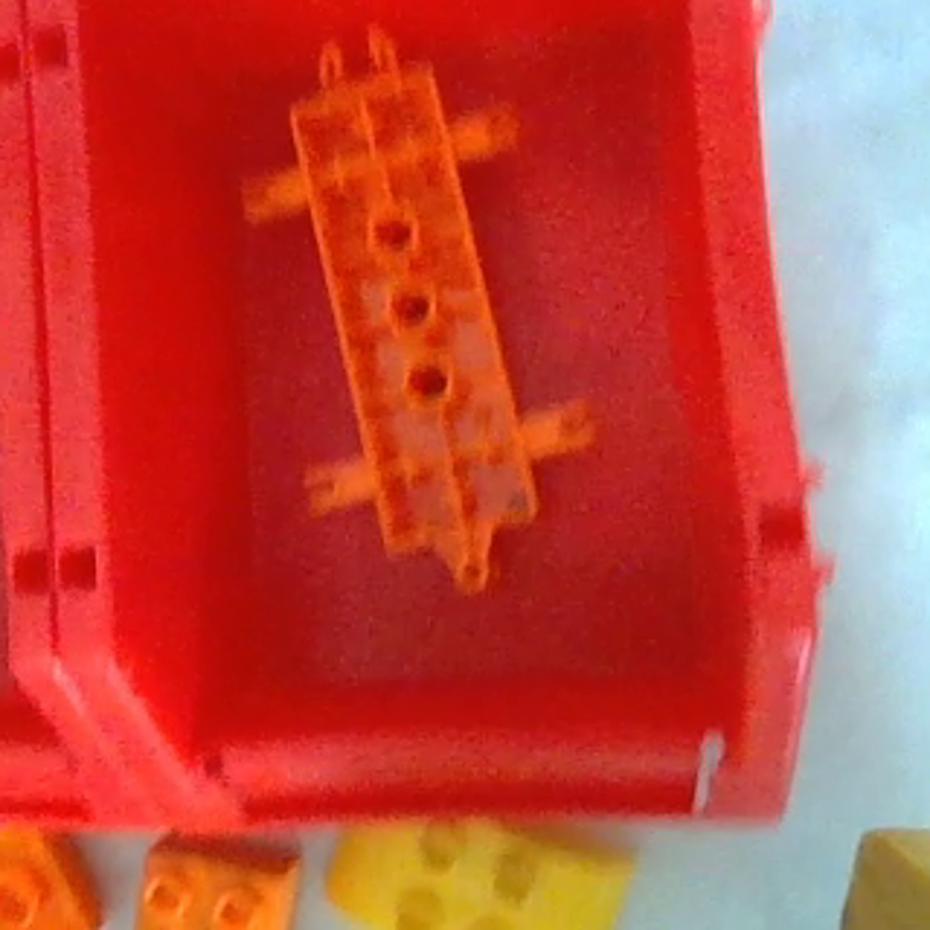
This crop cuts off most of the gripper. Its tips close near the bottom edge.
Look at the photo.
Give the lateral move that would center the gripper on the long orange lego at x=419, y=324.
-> Right: 0.4 centimeters.
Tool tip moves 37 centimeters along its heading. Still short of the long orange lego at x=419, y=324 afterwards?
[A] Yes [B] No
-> B
